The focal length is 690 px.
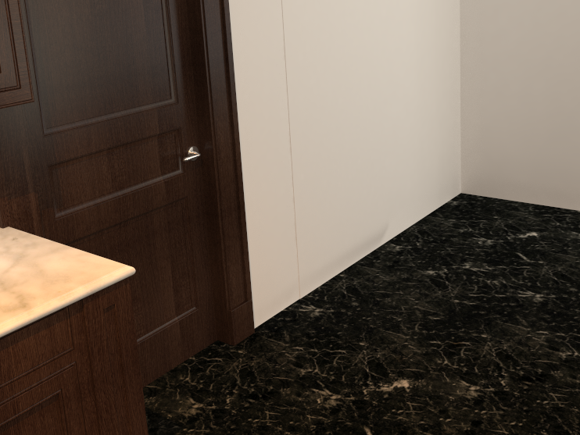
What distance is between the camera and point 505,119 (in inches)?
186

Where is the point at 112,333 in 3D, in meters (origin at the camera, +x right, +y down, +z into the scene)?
(-0.47, 0.31, 1.87)

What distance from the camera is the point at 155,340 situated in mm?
2973

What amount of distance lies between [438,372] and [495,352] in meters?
0.30

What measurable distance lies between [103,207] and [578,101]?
10.4ft

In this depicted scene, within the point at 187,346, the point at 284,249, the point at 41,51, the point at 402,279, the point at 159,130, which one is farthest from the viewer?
the point at 402,279

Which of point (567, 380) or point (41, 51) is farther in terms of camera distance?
point (567, 380)

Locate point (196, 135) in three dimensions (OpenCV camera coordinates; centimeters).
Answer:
(-40, -35, 295)

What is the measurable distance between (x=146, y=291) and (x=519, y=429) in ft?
4.94

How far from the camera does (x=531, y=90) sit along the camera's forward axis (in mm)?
4557

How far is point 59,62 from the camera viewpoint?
2362 millimetres

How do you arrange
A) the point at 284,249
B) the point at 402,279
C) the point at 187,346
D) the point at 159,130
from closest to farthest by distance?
the point at 159,130, the point at 187,346, the point at 284,249, the point at 402,279

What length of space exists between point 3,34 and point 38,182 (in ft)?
2.34

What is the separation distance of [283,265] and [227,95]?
0.97 m

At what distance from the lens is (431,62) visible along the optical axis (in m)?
4.43

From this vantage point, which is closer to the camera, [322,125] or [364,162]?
[322,125]

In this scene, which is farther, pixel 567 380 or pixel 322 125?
pixel 322 125

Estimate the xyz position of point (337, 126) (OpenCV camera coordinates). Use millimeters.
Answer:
(253, -484, 3677)

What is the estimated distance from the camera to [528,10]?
440cm

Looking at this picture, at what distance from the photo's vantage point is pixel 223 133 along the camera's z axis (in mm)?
2960

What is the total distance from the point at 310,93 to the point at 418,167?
52.4 inches

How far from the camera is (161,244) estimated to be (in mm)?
2921

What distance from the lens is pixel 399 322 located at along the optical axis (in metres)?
3.38
